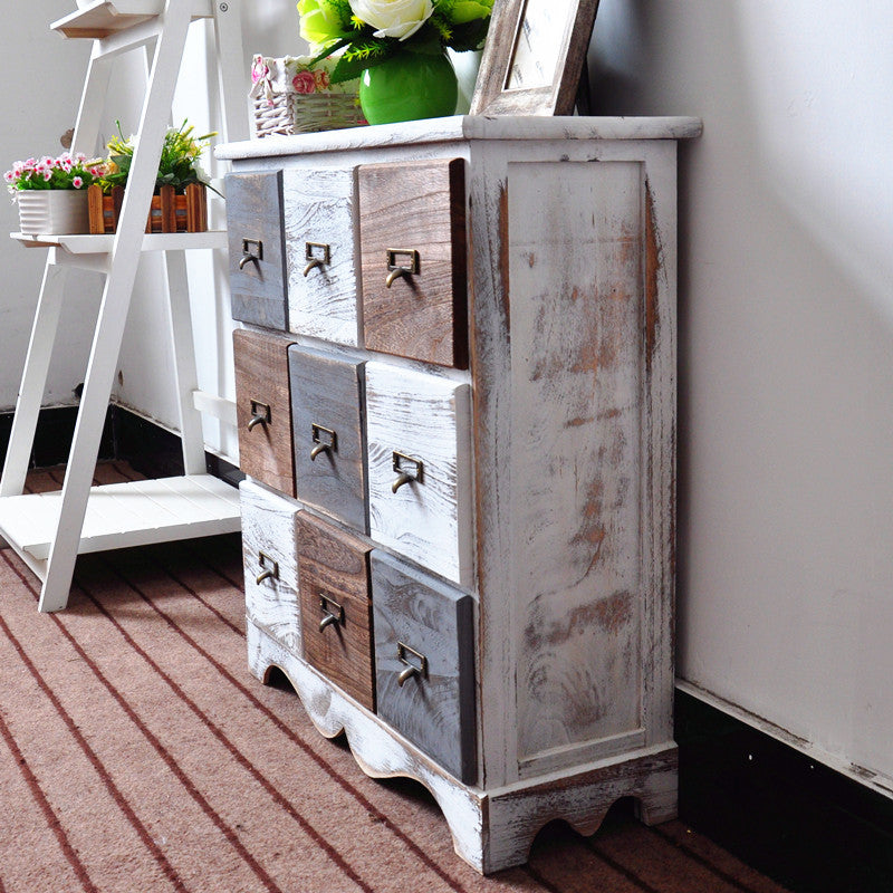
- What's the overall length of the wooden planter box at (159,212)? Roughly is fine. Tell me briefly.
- Around 19 centimeters long.
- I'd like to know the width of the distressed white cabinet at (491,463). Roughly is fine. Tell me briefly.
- Maybe 48 centimeters.
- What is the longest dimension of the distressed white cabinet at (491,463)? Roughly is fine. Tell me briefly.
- About 85 centimeters, I think.
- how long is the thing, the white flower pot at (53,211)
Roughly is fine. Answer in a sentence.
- It's about 11 centimeters long.
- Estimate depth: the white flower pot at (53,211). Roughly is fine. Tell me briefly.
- About 276 centimeters from the camera.
